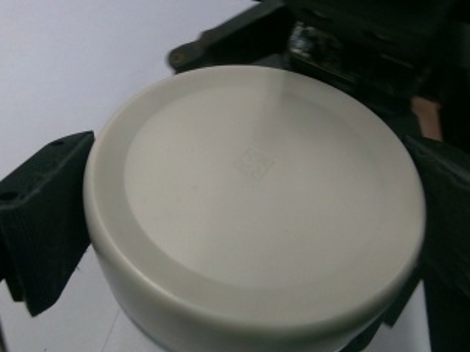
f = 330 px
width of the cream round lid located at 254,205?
78 mm.
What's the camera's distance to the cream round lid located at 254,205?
74 mm.
